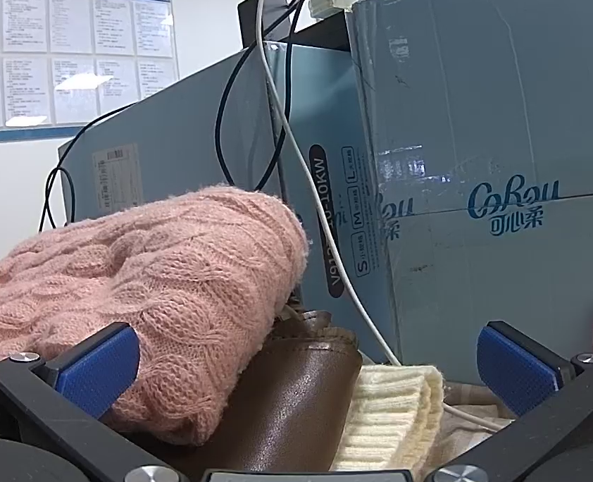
(1) Give a pixel on the brown leather garment, and its distance along the optical axis in inches.
Solution: (288, 409), 8.4 inches
